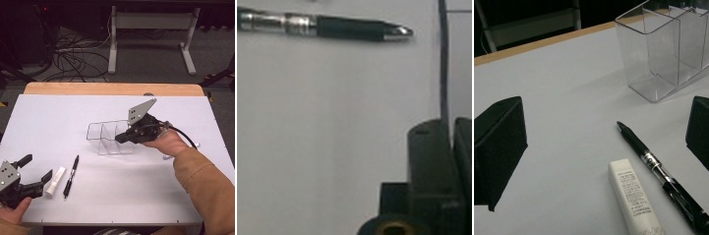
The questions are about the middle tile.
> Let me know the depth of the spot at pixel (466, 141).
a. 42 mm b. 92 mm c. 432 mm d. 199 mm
b. 92 mm
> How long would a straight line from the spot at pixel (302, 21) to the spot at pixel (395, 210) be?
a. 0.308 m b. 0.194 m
b. 0.194 m
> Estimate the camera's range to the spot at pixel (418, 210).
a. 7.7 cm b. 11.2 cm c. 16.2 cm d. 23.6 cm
a. 7.7 cm
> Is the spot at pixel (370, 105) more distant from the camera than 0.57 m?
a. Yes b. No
b. No
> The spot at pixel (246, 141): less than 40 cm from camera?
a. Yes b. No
a. Yes
